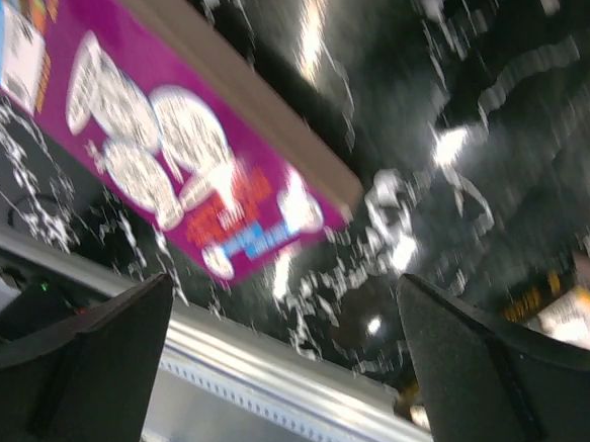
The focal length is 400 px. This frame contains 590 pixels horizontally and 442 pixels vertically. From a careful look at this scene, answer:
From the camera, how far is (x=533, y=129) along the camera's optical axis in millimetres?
163

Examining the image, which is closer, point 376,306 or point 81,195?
point 376,306

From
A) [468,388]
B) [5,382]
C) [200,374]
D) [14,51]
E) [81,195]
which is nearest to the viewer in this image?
[5,382]

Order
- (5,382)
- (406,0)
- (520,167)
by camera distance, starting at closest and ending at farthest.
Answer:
1. (5,382)
2. (406,0)
3. (520,167)

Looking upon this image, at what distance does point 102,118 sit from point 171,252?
0.441ft

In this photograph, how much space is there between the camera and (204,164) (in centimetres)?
20.2

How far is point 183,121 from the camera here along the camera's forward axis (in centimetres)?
18.9

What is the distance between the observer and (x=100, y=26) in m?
0.171

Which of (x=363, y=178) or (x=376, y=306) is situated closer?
(x=363, y=178)

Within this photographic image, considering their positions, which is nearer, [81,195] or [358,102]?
[358,102]

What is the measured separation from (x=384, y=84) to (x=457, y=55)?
3.1 cm

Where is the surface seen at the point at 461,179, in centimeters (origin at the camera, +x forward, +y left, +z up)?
(18.8, -7.9, 2.0)

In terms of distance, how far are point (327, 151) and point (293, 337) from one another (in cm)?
18.8

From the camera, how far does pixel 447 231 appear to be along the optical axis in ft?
0.685

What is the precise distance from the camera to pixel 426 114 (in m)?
0.175

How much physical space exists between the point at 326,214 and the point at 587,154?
0.111 meters

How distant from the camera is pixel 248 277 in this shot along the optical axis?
0.302 metres

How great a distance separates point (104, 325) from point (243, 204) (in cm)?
12.4

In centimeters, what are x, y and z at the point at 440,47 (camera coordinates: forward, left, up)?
(15.7, -5.7, 6.8)

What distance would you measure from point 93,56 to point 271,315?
221 millimetres

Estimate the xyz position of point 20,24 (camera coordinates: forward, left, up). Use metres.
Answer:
(0.193, 0.135, 0.097)

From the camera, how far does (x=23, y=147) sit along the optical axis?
30.7 cm

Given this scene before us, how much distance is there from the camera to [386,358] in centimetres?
30.2
